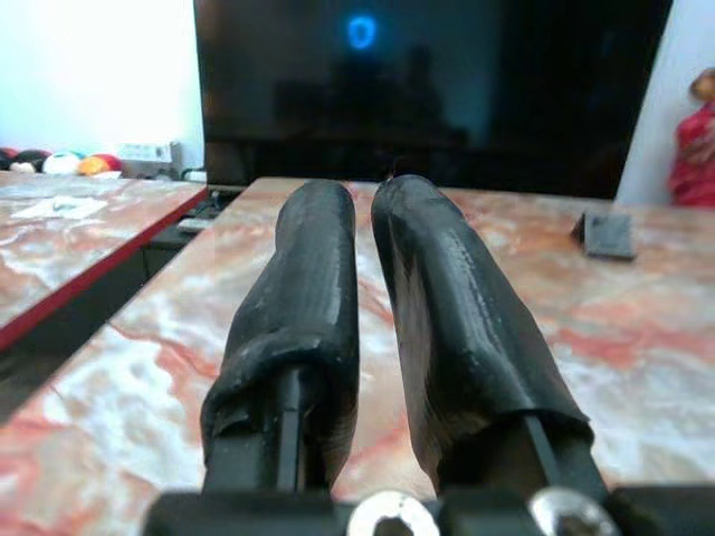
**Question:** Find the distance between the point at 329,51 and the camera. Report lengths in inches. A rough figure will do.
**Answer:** 40 in

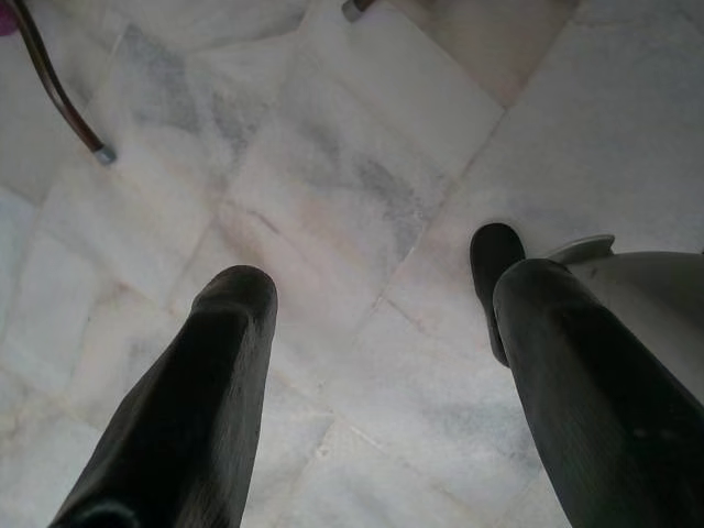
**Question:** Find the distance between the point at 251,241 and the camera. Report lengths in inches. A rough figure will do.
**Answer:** 25 in

